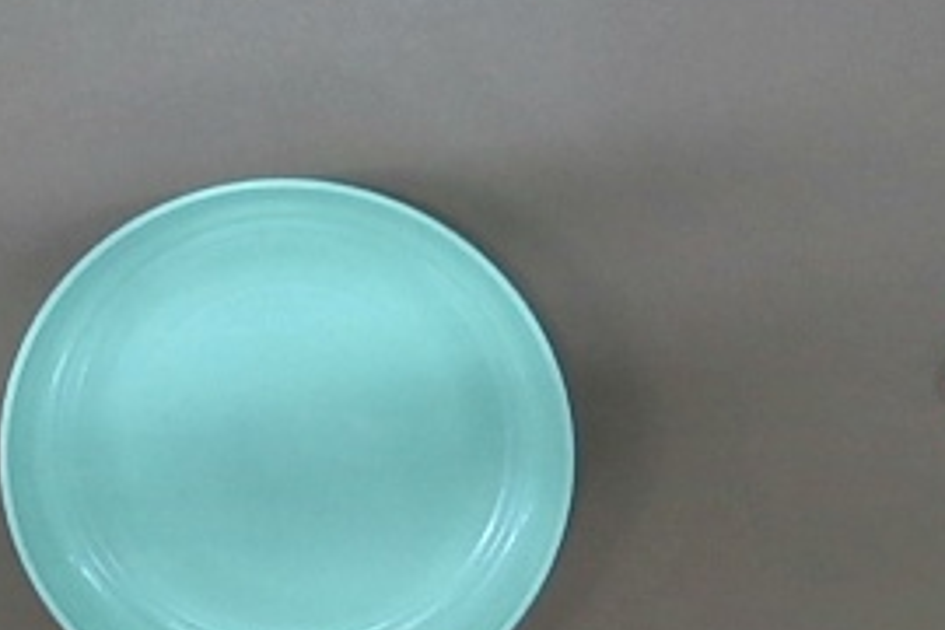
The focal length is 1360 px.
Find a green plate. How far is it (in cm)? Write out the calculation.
Position in the image: (288, 425)
Edge pixels: (1, 455), (572, 455)
Apparent size = 572 - 1 = 571 px
Physical size ≈ 19.8 cm
Distance = focal length * physical size / apparent size = 1360 * 19.8 / 571 = 47.2 cm
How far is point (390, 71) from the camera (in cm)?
47.2
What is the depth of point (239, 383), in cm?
48.4
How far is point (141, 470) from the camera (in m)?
0.488
